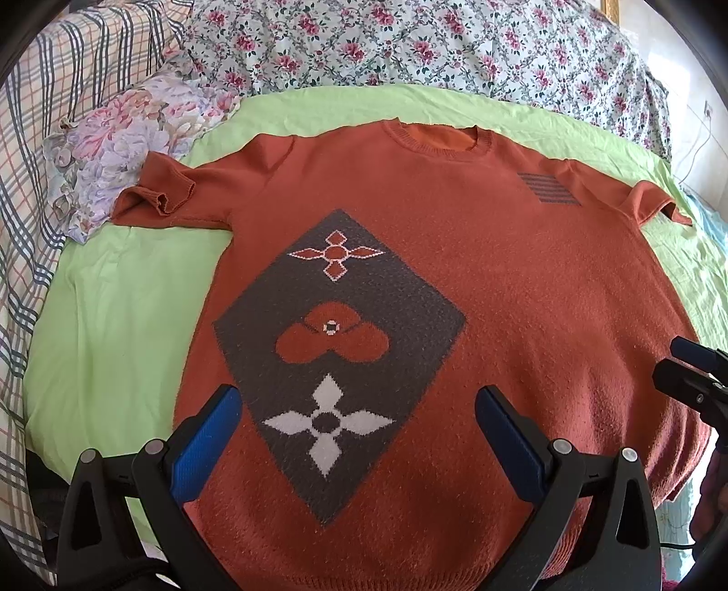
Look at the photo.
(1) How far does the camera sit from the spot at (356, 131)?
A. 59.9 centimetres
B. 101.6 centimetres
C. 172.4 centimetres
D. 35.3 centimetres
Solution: D. 35.3 centimetres
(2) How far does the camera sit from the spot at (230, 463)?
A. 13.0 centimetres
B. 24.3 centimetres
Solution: A. 13.0 centimetres
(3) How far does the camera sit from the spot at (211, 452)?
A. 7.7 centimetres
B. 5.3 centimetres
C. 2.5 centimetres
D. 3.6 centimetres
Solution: A. 7.7 centimetres
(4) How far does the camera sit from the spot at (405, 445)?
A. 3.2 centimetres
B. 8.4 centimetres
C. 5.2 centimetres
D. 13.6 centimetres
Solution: D. 13.6 centimetres
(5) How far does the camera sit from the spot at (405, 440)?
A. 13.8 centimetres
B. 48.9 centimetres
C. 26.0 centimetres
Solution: A. 13.8 centimetres
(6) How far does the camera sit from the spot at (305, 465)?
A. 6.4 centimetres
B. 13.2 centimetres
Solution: B. 13.2 centimetres
